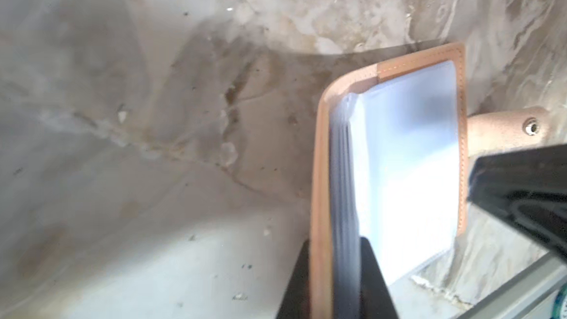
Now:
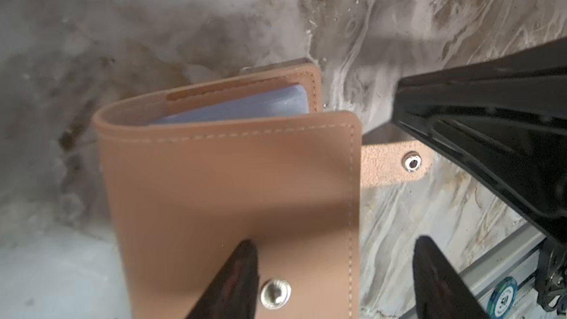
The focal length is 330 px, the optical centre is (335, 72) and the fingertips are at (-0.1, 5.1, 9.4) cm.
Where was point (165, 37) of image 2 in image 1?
[304, 12]
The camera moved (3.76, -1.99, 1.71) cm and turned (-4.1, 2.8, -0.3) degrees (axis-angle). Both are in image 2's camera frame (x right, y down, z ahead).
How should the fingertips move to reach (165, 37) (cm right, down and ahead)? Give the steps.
Same point in image 1: (304, 12)
Lens distortion: small
With the camera's turn undone = (304, 12) rotated by (4.1, -2.8, 0.3) degrees = (287, -13)
Shift in x = 287 - 165 = 122 px
Pixels from centre = 287 - 335 = -48 px
Depth = (focal length * move right - pixels from centre * move ahead) / shift = (330 * 3.76 - (-48) * 1.71) / 122 = (1240.8 - (-82.08)) / 122 = 1322.88 / 122 = 10.8 cm
Right of the camera = (x - centre x) * depth / focal length = (165 - 335) * 10.8 / 330 = -5.6 cm
Down from the camera = (y - centre y) * depth / focal length = (37 - 72) * 10.8 / 330 = -1.1 cm
Offset = (right, down, depth) - fingertips = (-5.6, -1.1, 10.8) - (-0.1, 5.1, 9.4) = (-5.5, -6.2, 1.4) cm
Between the fingers? no
